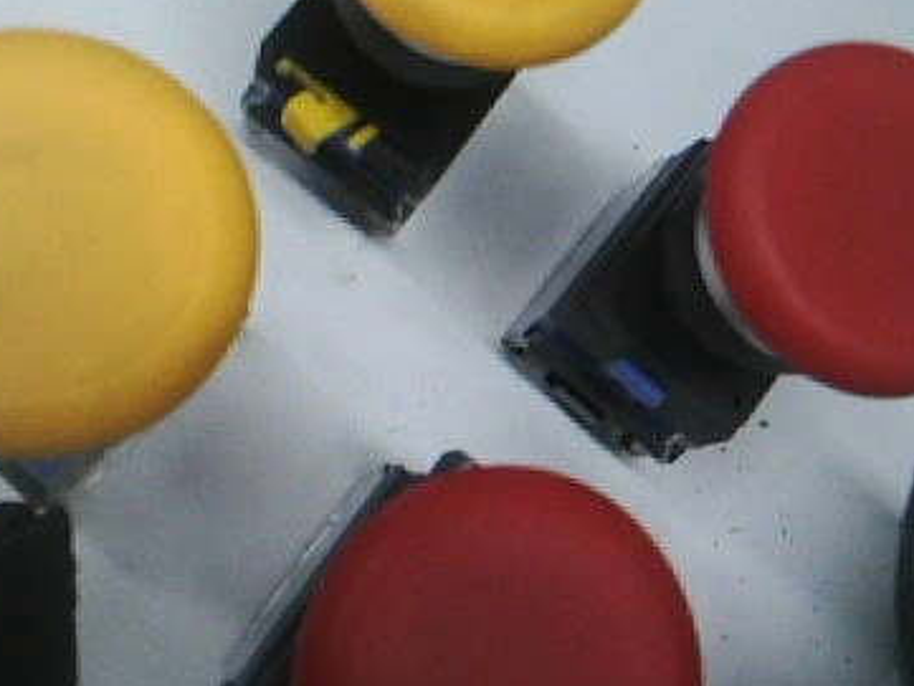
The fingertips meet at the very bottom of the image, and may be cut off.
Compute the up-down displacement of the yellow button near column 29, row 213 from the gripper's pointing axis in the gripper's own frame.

Up 0.041 metres.

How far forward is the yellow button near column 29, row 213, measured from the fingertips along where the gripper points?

0.008 metres.

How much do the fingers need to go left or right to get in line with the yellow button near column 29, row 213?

Left 0.040 metres.

